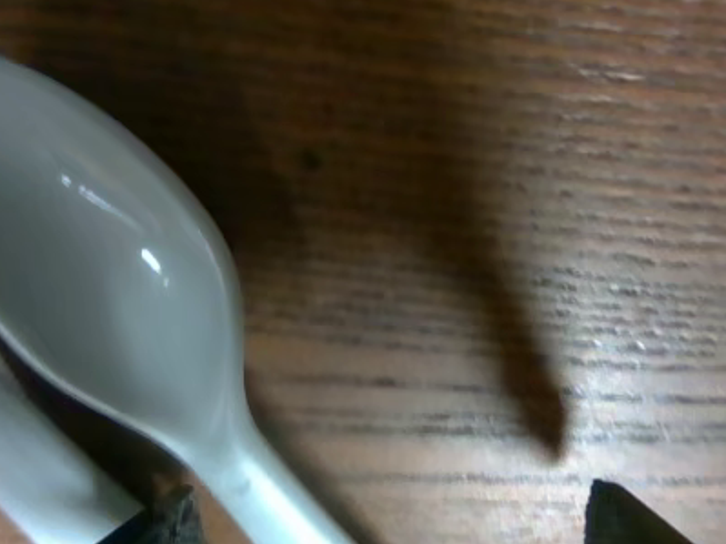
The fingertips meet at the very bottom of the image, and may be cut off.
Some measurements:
Before grasping the spoon at (70, 237), what lateral and vertical alignment move is needed (millimetres)? Reply in plain English.
Just 38 millimeters left and 48 millimeters up.
Compute the depth of the spoon at (70, 237) in camera coordinates. I need it in millimetres. Reply in plain English.
Roughly 73 millimeters from the viewpoint.
